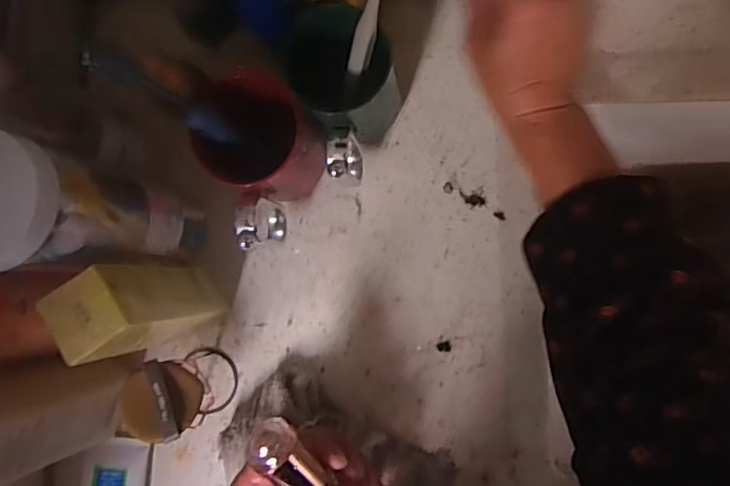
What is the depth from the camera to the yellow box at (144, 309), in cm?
39.0
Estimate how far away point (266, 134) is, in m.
0.39
